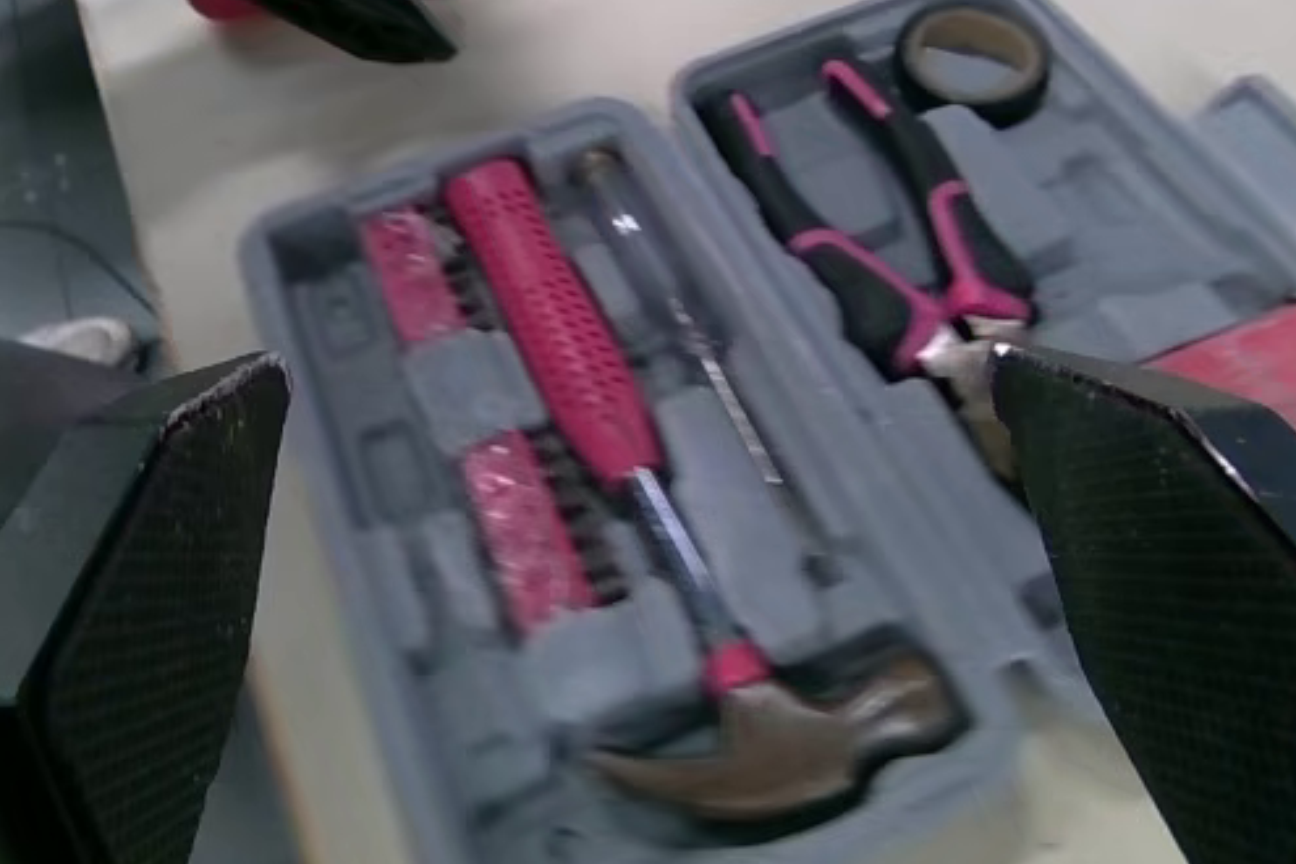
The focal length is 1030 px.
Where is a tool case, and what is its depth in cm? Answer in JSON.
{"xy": [1153, 226], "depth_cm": 26.4}
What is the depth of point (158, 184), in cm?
32.3
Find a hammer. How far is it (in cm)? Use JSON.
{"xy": [792, 755], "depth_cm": 20.1}
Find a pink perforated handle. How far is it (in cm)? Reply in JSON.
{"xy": [564, 339], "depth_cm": 25.6}
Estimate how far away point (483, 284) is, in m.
0.28
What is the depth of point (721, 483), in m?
0.24
